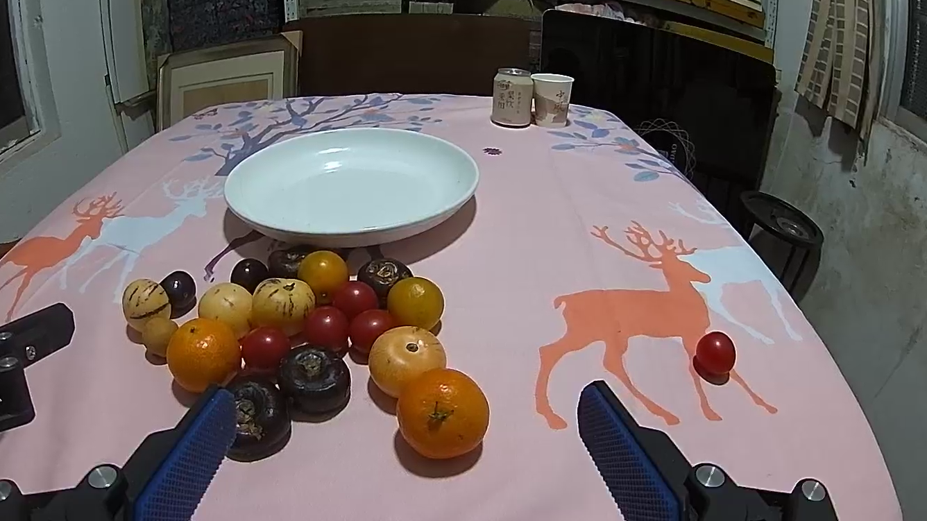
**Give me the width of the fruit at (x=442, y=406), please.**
44 mm.

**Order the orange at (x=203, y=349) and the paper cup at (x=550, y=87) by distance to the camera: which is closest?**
The orange.

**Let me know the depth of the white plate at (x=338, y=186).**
450 mm.

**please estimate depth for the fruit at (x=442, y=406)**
189 mm.

